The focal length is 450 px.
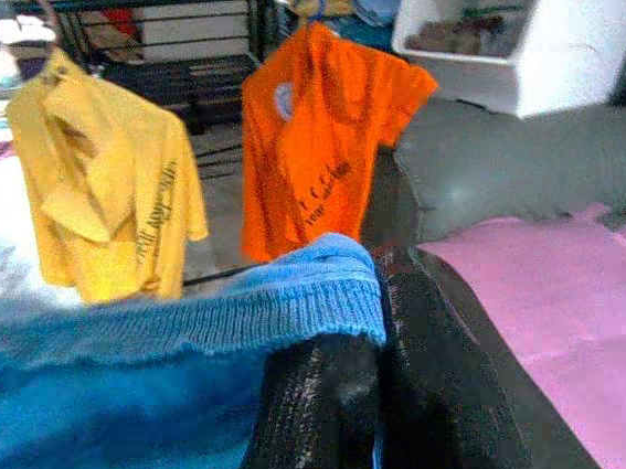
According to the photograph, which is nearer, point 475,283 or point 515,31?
point 475,283

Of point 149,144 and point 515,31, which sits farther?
point 515,31

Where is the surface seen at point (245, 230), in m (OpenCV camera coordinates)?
(-0.153, -0.010, 1.018)

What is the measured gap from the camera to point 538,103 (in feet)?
2.922

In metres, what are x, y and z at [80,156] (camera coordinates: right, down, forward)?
(-0.361, -0.121, 0.698)

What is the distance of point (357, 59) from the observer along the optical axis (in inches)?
27.75

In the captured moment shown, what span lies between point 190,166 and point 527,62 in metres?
0.632

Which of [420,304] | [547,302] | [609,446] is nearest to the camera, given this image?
[420,304]

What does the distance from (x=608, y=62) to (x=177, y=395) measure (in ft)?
3.793

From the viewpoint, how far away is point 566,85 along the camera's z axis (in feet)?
2.985

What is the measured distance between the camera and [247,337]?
66 mm

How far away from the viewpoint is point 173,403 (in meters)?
0.090

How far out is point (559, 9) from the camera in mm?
799

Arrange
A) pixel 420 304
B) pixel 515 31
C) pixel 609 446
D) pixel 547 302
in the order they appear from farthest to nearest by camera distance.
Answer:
pixel 515 31 → pixel 547 302 → pixel 609 446 → pixel 420 304

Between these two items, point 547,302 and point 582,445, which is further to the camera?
point 547,302

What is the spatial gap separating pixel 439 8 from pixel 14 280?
141.9cm

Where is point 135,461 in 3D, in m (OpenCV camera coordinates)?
(-0.040, 0.052, 0.101)

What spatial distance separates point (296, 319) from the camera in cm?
6.4

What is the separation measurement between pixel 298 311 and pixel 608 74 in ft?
3.824

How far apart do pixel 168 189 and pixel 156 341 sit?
24.25 inches

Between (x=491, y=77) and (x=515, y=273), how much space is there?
414mm

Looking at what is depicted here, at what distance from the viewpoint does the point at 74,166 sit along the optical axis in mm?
701

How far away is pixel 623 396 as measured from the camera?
556 millimetres
